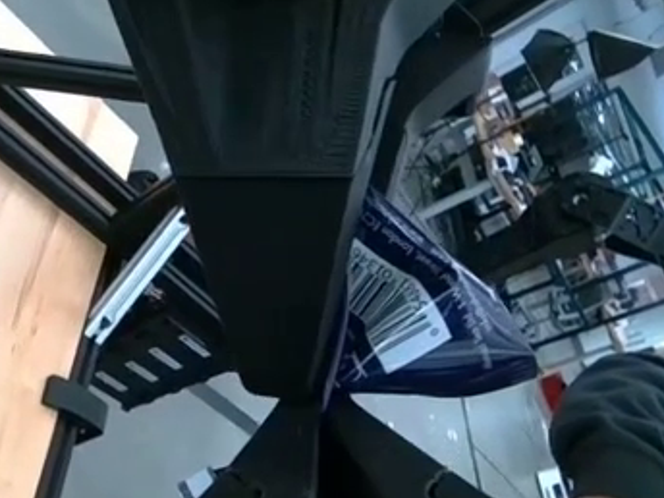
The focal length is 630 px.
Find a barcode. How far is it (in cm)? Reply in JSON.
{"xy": [392, 304], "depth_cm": 10.8}
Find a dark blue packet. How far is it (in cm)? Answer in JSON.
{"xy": [435, 344], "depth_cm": 10.5}
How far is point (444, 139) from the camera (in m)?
4.958
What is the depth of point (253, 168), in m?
0.093
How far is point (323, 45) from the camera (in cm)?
8.7
